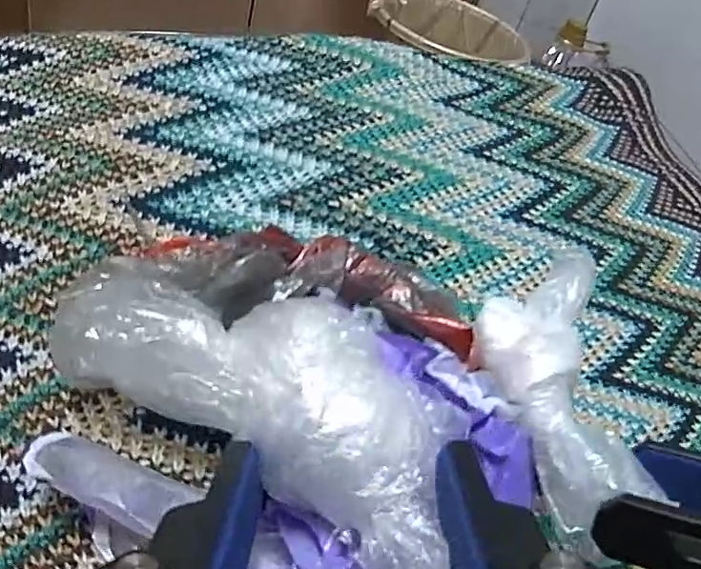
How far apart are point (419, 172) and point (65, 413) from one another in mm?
178

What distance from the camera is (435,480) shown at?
112mm

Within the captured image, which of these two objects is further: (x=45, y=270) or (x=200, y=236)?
(x=200, y=236)

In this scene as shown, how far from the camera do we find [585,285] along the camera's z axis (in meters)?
0.184

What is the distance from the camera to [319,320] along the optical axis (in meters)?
0.124

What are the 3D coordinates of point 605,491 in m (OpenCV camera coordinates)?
(0.070, 0.057, 0.144)

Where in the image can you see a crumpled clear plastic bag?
(340, 414)

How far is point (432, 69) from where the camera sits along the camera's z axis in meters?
0.321

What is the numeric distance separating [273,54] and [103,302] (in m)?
0.201

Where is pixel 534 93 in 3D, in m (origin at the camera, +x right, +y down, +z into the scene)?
(0.114, -0.119, 0.339)

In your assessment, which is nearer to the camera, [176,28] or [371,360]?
[371,360]

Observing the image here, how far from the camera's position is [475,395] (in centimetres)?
14.7

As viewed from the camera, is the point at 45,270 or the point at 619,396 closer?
the point at 45,270

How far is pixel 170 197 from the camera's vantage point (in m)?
0.211

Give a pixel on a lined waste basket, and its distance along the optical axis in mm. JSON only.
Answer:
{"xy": [448, 24], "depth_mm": 1011}

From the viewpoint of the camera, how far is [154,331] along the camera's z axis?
0.416 ft

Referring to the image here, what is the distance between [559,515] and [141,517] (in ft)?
0.367

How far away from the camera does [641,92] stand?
1.158 ft
